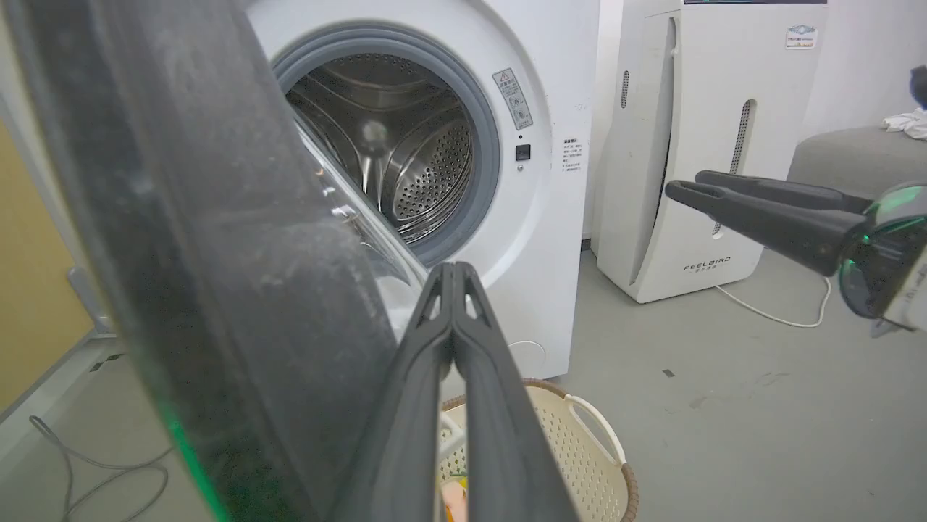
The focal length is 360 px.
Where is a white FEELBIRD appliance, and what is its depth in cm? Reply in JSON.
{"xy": [696, 145], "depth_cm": 72.1}
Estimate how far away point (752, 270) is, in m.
0.96
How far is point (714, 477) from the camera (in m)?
0.54
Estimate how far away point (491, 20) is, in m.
0.42
